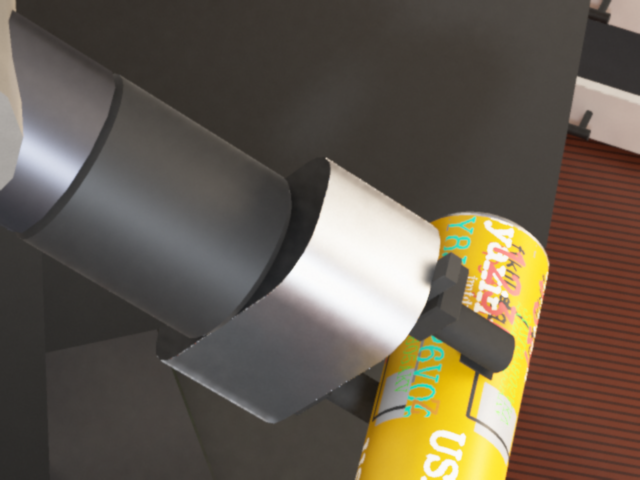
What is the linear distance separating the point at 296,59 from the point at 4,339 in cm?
18.8

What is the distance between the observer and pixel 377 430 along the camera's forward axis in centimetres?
91.4

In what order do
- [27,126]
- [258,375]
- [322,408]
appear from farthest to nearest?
[322,408] → [258,375] → [27,126]

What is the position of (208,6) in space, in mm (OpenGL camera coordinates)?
(-48, 101, -1087)

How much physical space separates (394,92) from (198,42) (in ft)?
0.361

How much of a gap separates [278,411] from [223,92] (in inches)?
9.49

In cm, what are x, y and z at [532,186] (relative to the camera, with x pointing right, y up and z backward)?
(10.5, 2.7, -124.7)

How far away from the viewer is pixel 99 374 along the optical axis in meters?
1.311

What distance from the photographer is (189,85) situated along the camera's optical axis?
1.118 metres

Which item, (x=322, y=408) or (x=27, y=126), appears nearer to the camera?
(x=27, y=126)

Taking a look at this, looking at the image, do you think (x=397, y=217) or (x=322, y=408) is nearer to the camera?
(x=397, y=217)

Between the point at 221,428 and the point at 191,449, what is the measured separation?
0.094 ft

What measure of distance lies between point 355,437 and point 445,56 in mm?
241

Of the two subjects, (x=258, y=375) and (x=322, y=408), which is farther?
(x=322, y=408)

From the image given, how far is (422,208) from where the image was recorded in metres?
1.232

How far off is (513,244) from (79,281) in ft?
0.986

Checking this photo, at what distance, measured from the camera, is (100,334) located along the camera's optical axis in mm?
1222

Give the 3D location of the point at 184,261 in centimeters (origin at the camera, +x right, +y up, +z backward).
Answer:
(-4.7, -0.7, -86.8)

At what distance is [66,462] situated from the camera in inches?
50.02

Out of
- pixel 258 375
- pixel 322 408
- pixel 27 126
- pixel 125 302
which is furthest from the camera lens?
pixel 322 408

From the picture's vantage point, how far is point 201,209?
86.6 centimetres

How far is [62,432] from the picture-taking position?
1.283m

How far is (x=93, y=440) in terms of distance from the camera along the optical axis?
4.202 ft
